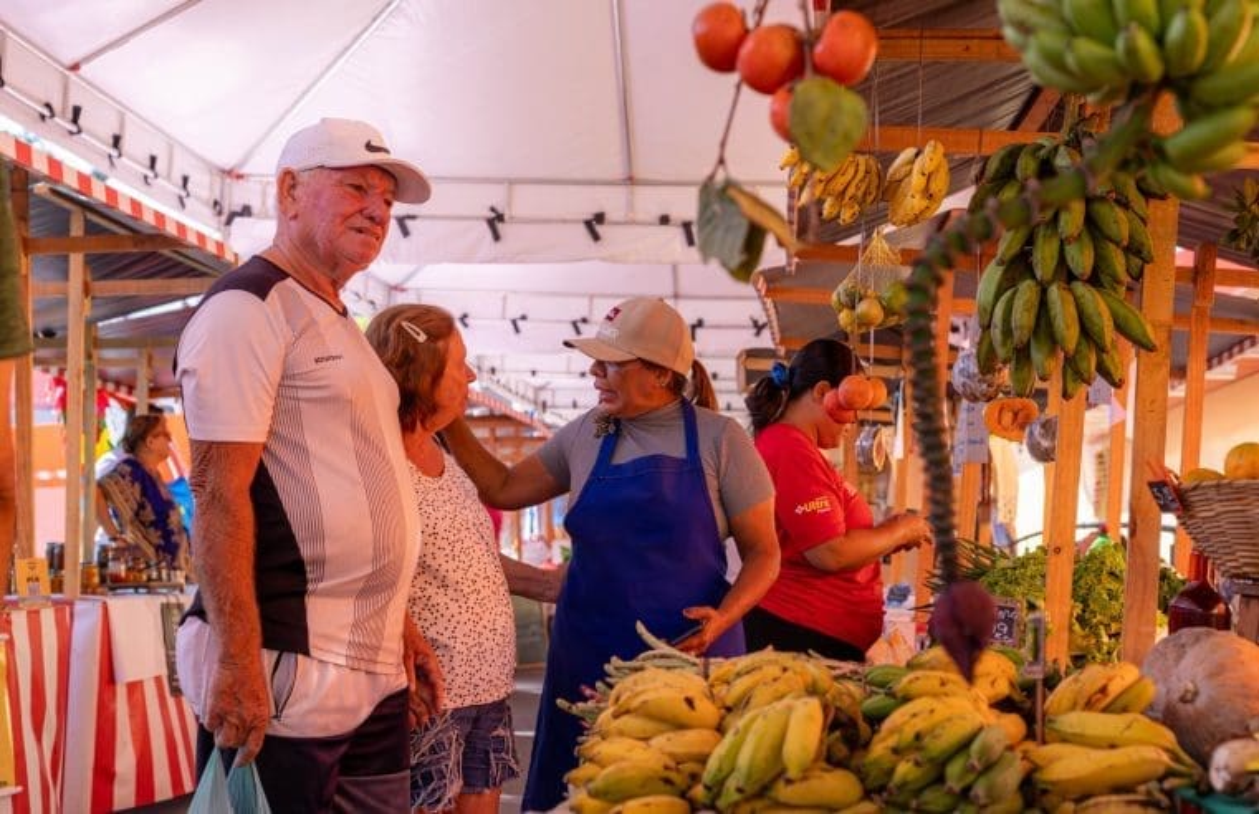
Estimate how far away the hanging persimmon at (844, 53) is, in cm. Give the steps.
Edges: (861, 13), (831, 79)
Physical size ≈ 7.9 cm
Size in pixels = √((861 - 831)² + (79 - 13)²) = 72 px
Focal length ≈ 1310 px
Depth = focal length · physical size / size in pixels = 1310 · 7.9 / 72 = 143.7 cm
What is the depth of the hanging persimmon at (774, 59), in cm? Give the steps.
Edges: (769, 24), (769, 95)
Physical size ≈ 7.9 cm
Size in pixels = 95 - 24 = 71 px
Depth = focal length · physical size / size in pixels = 1310 · 7.9 / 71 = 145.8 cm
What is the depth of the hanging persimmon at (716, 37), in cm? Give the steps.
Edges: (720, 0), (720, 73)
Physical size ≈ 8.4 cm
Size in pixels = 73 - 0 = 73 px
Depth = focal length · physical size / size in pixels = 1310 · 8.4 / 73 = 150.7 cm
